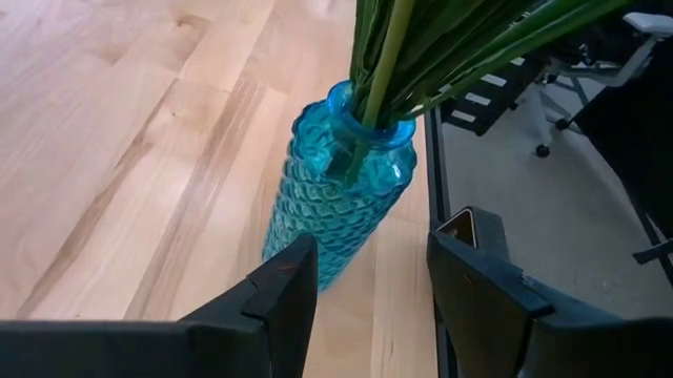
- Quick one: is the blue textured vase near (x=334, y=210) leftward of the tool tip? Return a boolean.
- true
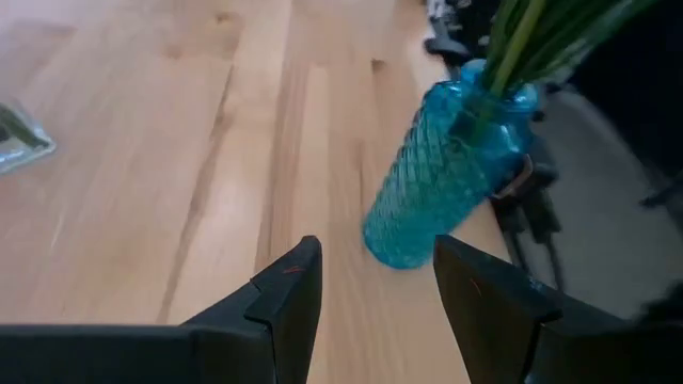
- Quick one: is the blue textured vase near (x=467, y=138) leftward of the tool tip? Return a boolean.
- false
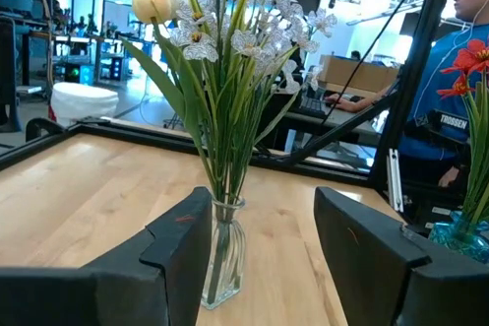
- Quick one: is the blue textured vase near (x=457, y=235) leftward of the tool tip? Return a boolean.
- false
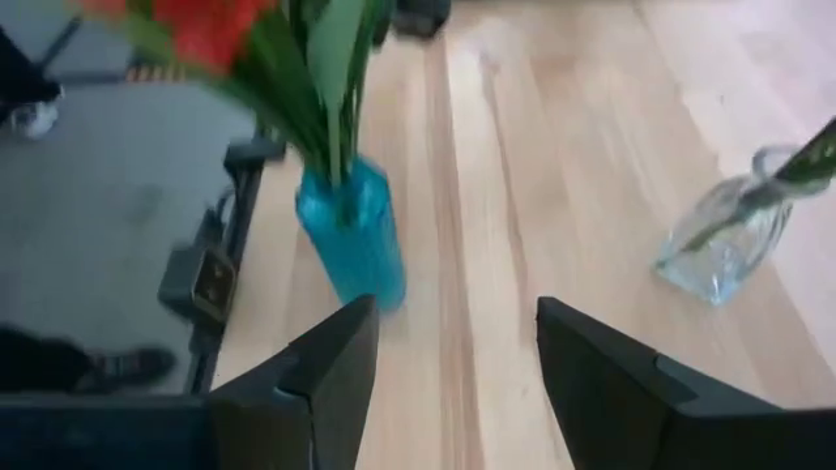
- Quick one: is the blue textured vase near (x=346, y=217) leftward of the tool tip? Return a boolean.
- true
